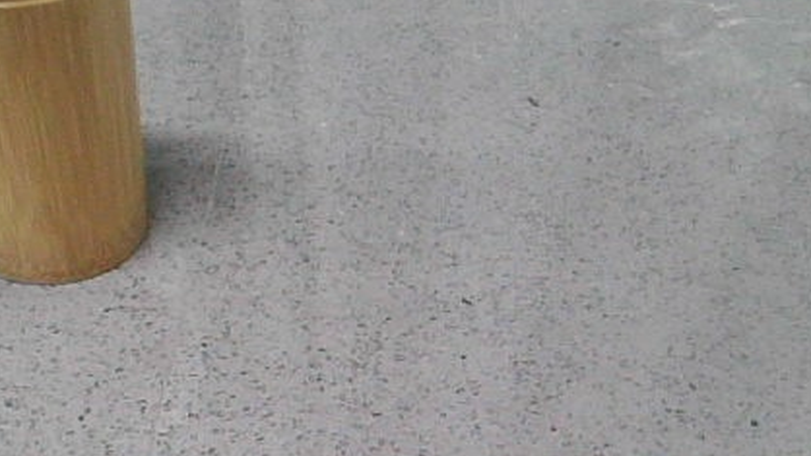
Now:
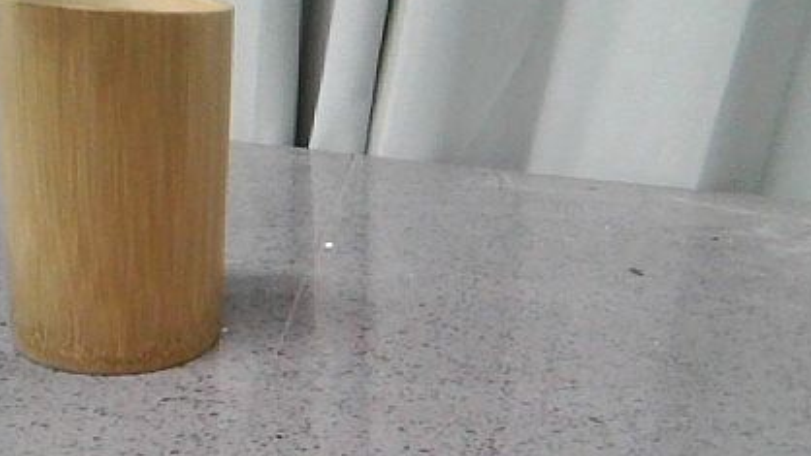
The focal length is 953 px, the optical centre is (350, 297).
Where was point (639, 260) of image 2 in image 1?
[538, 84]
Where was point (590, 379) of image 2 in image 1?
[470, 251]
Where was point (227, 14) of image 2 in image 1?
out of view
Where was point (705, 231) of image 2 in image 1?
[609, 33]
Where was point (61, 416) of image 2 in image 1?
[21, 336]
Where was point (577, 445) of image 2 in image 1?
[447, 332]
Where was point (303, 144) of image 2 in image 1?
out of view
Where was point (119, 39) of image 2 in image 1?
[21, 31]
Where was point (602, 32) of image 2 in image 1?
out of view
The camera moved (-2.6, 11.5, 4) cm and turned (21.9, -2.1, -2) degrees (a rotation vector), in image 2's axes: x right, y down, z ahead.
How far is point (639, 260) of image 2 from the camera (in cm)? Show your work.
Match in image 1: (538, 84)
Lens distortion: small
Without the rotation = (538, 84) rotated by (-21.9, 2.1, 2) degrees = (574, 460)
Parallax in y = 460 - 260 = 200 px
Pixels from centre = 460 - 297 = 163 px
Depth = (focal length × move down - pixels from centre × move ahead) / parallax = (953 × 11.5 - 163 × 4) / 200 = (10959.5 - 652) / 200 = 10307.5 / 200 = 51.5 cm
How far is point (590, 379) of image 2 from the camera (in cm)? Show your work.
Match in image 1: (470, 251)
Lens distortion: small
Without the rotation = (470, 251) rotated by (-21.9, 2.1, 2) degrees = (509, 634)
Parallax in y = 634 - 379 = 255 px
Pixels from centre = 634 - 297 = 337 px
Depth = (focal length × move down - pixels from centre × move ahead) / parallax = (953 × 11.5 - 337 × 4) / 255 = (10959.5 - 1348) / 255 = 9611.5 / 255 = 37.7 cm
